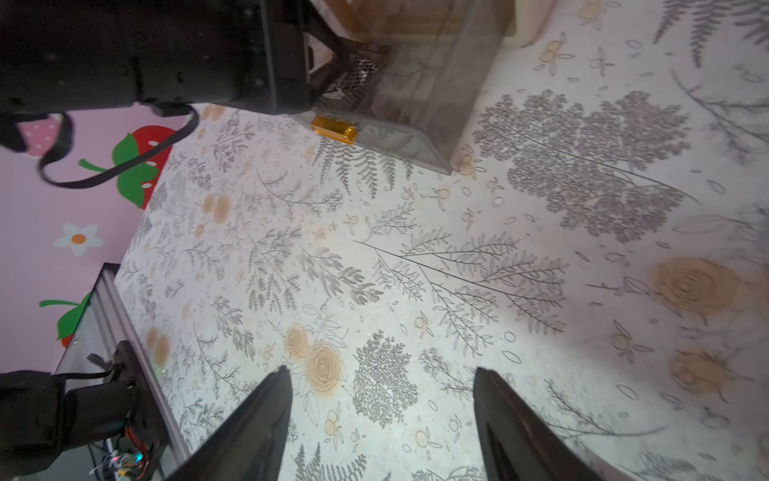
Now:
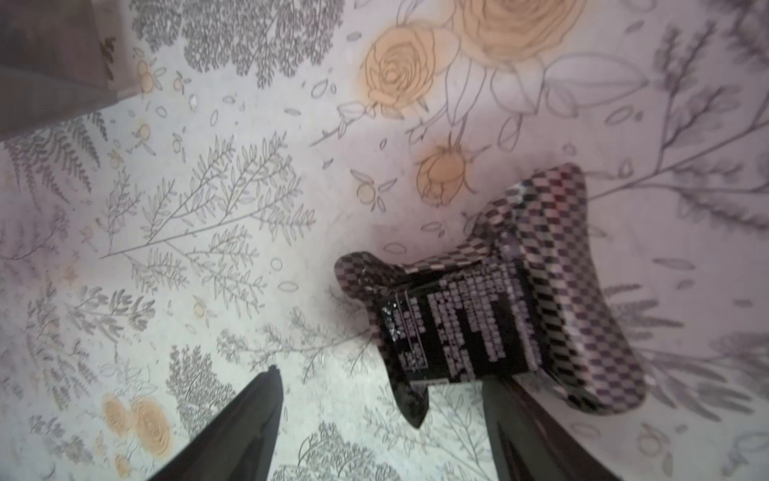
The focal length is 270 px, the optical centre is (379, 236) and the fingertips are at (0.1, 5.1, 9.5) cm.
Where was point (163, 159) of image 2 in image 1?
[449, 217]
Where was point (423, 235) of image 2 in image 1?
[659, 398]
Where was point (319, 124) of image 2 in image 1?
[602, 277]
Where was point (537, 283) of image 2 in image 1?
out of view
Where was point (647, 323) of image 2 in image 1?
out of view
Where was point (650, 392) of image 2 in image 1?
out of view
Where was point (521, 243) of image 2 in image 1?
out of view
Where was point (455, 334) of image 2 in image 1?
out of view
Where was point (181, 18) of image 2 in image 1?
[518, 151]
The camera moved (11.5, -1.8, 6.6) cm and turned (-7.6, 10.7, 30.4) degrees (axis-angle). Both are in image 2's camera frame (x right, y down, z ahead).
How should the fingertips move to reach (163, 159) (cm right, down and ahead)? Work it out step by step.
Same point in image 1: (449, 217)
Lens distortion: small
Corrected for the turn = (449, 217) rotated by (7.6, -10.7, -30.4) degrees = (372, 163)
Disparity in x = 372 - 163 = 209 px
Pixels from centre = 372 - 379 = -7 px
Depth = (focal length · move right - pixels from centre · move ahead) / disparity = (270 · 11.5 - (-7) · 6.6) / 209 = (3105 - (-46.2)) / 209 = 3151.2 / 209 = 15.1 cm
Right of the camera ≈ -12.1 cm
Down from the camera ≈ -4.0 cm
Offset = (right, down, depth) - fingertips = (-12.1, -4.0, 15.1) - (0.1, 5.1, 9.5) = (-12.2, -9.1, 5.6) cm
Would closing now pinch that exact spot? no
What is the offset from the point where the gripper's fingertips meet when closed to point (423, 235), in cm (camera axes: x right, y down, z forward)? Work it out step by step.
Same point in image 1: (659, 398)
Lens distortion: small
Corrected for the turn = (659, 398) rotated by (7.6, -10.7, -30.4) degrees = (590, 215)
Disparity in x = 590 - 423 = 167 px
Pixels from centre = 590 - 379 = 211 px
Depth = (focal length · move right - pixels from centre · move ahead) / disparity = (270 · 11.5 - 211 · 6.6) / 167 = (3105 - 1392.6) / 167 = 1712.4 / 167 = 10.3 cm
Right of the camera = (x - centre x) · depth / focal length = (423 - 379) · 10.3 / 270 = 1.7 cm
Down from the camera = (y - centre y) · depth / focal length = (235 - 236) · 10.3 / 270 = 0.0 cm
Offset = (right, down, depth) - fingertips = (1.7, 0.0, 10.3) - (0.1, 5.1, 9.5) = (1.6, -5.1, 0.8) cm
Would closing now pinch that exact spot? no
